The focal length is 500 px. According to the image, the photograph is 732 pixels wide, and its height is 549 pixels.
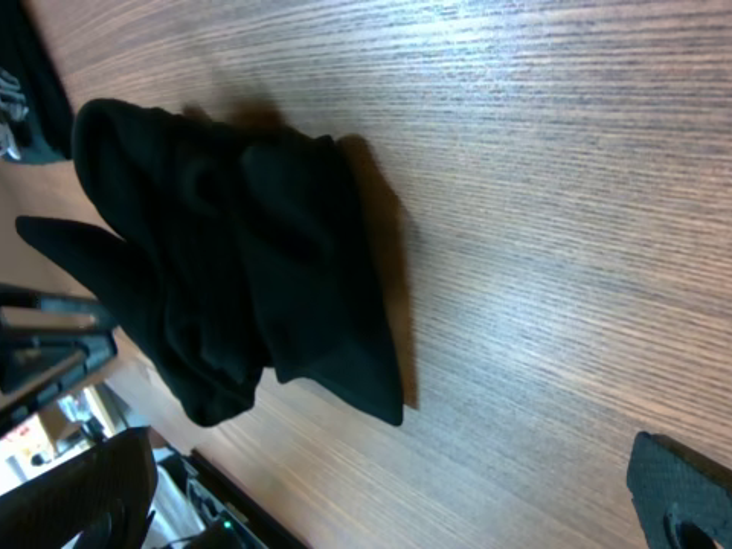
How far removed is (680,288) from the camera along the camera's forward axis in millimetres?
147

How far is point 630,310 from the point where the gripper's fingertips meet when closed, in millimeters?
110

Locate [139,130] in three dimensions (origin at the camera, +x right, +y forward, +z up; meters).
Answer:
(-0.109, 0.246, 0.070)

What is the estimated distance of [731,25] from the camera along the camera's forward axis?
0.113m

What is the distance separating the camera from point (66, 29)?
39.5 centimetres

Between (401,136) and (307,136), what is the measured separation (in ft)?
0.198

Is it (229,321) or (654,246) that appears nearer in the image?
(654,246)

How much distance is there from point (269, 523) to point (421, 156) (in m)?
0.519

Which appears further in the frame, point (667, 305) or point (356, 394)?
point (356, 394)

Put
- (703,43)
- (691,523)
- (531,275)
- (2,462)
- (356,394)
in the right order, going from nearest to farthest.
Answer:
1. (691,523)
2. (703,43)
3. (531,275)
4. (356,394)
5. (2,462)

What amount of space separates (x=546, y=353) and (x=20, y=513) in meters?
0.175

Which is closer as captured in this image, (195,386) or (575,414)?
(575,414)

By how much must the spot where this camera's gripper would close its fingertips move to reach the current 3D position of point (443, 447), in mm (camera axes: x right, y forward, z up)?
(37, 181, -63)

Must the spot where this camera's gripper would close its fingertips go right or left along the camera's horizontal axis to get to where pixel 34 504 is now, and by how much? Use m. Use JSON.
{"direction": "left", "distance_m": 0.050}

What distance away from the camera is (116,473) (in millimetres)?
85

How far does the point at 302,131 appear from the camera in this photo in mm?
246

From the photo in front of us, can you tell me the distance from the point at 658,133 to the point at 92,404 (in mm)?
2147

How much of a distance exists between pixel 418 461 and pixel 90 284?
212mm

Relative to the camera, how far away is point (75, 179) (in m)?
0.544

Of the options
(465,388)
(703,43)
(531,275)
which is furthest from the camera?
(465,388)

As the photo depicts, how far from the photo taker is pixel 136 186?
0.822 ft

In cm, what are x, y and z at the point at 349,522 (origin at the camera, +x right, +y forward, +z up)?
(-1.3, 41.8, -20.9)

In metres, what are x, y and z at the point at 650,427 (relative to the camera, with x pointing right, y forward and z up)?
(0.106, 0.175, -0.057)

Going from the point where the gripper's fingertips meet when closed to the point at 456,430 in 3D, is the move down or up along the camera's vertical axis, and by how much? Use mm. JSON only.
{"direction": "down", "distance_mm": 49}

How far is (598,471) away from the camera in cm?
20.3

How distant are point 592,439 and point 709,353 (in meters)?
0.067

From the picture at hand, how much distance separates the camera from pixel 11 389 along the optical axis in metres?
0.251
